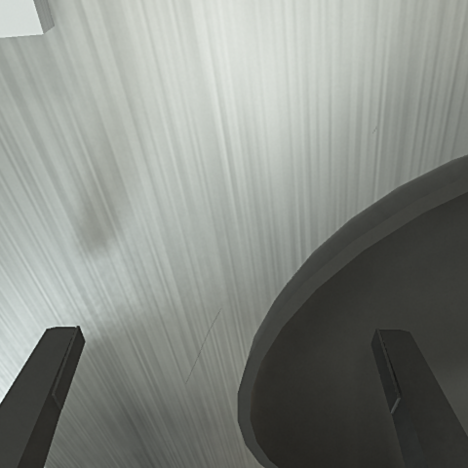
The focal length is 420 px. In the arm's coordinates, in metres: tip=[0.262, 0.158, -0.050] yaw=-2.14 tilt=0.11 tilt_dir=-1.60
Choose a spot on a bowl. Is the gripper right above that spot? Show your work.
Bowl: pixel (422, 289)
Where the gripper would land: (223, 295)
Offset right in the picture ≈ 0.056 m
Offset up in the picture ≈ 0.001 m
Picture right, in the arm's axes = (cos(yaw), sin(yaw)) = (cos(-2.14), sin(-2.14)) = (-0.539, -0.842)
Picture up, in the arm's axes = (-sin(yaw), cos(yaw)) = (0.842, -0.539)
Move = offset right × picture right + offset up × picture up = 0.056 × (-0.539, -0.842) + 0.001 × (0.842, -0.539) = (-0.029, -0.048) m
New position = tip + move = (0.262, 0.158) + (-0.029, -0.048) = (0.233, 0.110) m
Length of the move = √((-0.029)² + (-0.048)²) = 0.056 m
Lined up (within 0.02 m)? 0.056 ≥ 0.02, so no
